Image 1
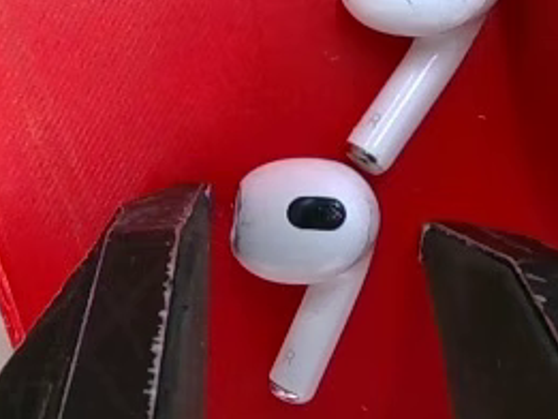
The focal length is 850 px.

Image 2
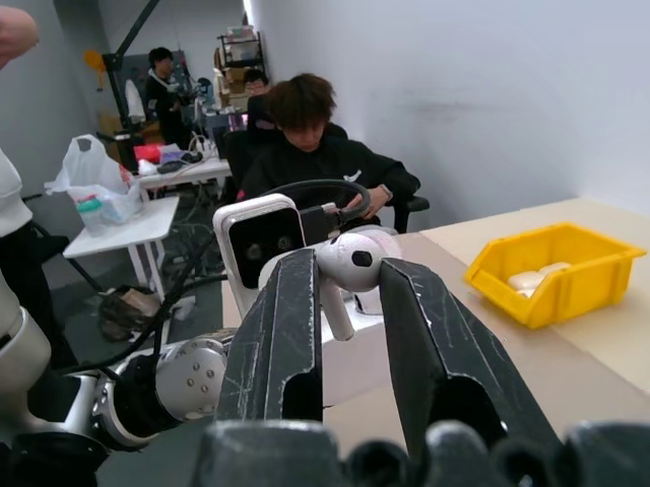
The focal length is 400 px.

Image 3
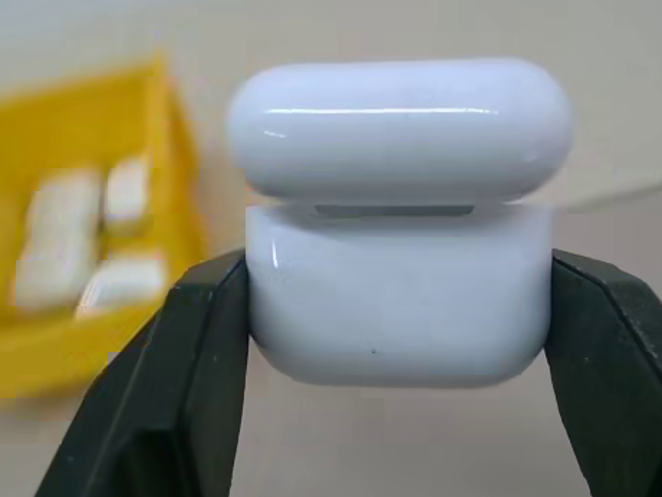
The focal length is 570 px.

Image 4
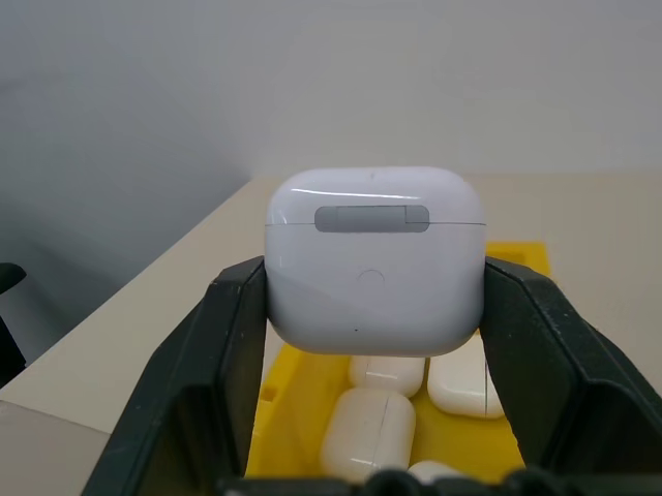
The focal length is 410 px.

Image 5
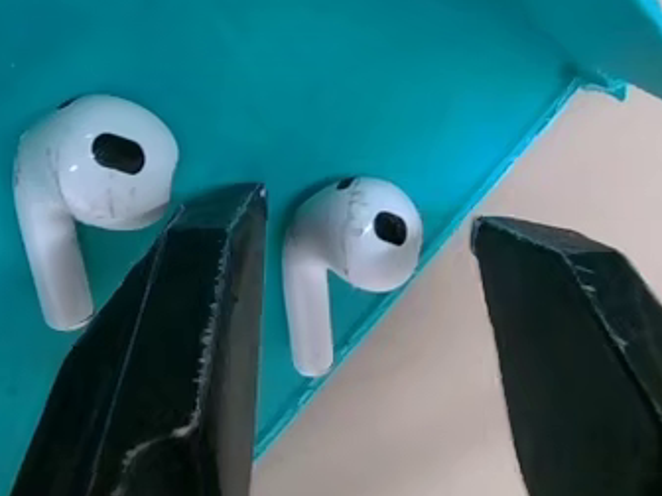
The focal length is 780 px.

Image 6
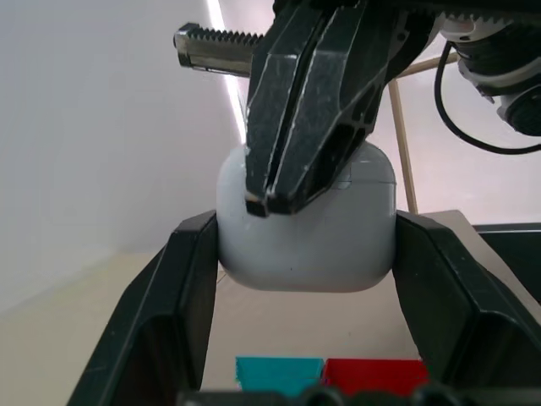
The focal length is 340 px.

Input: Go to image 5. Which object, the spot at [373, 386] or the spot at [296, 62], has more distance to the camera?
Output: the spot at [373, 386]
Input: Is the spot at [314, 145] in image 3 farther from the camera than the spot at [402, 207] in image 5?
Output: nope
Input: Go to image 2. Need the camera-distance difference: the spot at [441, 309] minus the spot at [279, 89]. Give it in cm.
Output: -102.3 cm
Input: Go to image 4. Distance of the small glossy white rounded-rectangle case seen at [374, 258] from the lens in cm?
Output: 8.6 cm
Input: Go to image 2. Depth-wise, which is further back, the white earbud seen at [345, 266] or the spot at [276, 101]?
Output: the spot at [276, 101]
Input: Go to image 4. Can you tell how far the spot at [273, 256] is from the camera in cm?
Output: 9.1 cm
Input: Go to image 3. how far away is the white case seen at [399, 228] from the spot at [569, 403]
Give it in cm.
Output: 3.6 cm
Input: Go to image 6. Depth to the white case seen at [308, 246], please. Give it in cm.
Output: 8.5 cm
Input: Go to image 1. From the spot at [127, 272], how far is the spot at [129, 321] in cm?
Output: 0.7 cm
